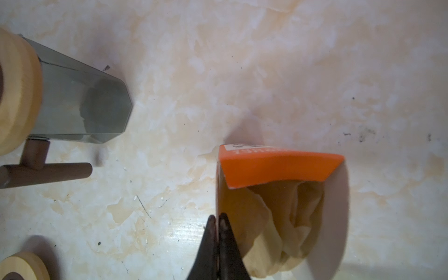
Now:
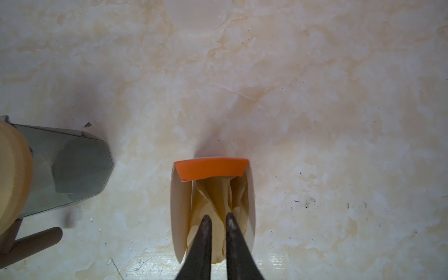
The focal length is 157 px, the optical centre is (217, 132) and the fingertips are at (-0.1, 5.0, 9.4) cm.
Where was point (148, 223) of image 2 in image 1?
[168, 162]
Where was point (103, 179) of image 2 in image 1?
[124, 119]
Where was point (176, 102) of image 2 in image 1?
[192, 30]
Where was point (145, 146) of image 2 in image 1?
[161, 83]
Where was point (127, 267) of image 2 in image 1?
[151, 204]
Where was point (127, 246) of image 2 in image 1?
[150, 184]
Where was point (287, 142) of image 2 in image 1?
[333, 59]
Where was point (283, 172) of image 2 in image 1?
[328, 98]
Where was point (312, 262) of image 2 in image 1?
[367, 209]
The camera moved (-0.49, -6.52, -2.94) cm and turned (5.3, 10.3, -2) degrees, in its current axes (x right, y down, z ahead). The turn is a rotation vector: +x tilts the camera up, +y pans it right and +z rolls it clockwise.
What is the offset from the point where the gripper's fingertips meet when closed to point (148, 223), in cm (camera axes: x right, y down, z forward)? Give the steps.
Match in image 1: (168, 162)
Lens distortion: small, but non-square pixels can throw off triangulation
Depth by eye: about 21.5 cm
Right of the camera: about -9.5 cm
Down from the camera: about 11.6 cm
From the fingertips = (right, down, depth) - fingertips = (-9.5, 11.6, 21.5) - (-0.1, 5.0, 9.4) = (-9.4, 6.6, 12.1) cm
If I closed now, would that point be between the fingertips? no
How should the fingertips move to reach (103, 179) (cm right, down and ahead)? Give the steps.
Match in image 1: (124, 119)
Lens distortion: small, but non-square pixels can throw off triangulation
Depth by eye: about 21.5 cm
Right of the camera: about -15.6 cm
Down from the camera: about 5.9 cm
From the fingertips = (right, down, depth) - fingertips = (-15.6, 5.9, 21.5) - (-0.1, 5.0, 9.4) = (-15.5, 0.9, 12.1) cm
If I closed now, would that point be between the fingertips? no
